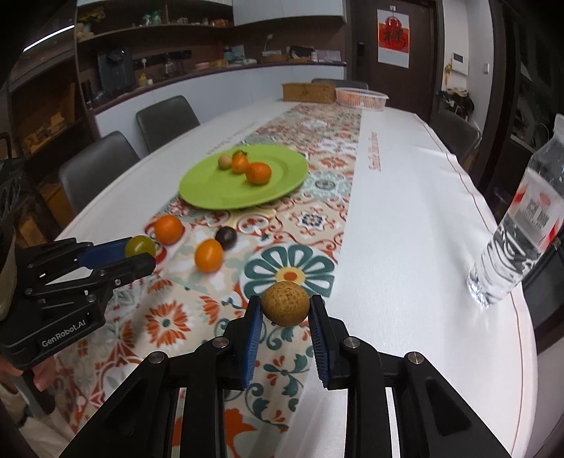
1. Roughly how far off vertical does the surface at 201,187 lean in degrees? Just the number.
71
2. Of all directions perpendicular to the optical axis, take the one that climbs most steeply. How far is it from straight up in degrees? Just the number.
42
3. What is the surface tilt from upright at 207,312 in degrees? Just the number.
90
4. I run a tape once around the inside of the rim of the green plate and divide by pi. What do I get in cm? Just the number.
19.3
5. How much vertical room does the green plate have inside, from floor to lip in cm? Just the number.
1.7
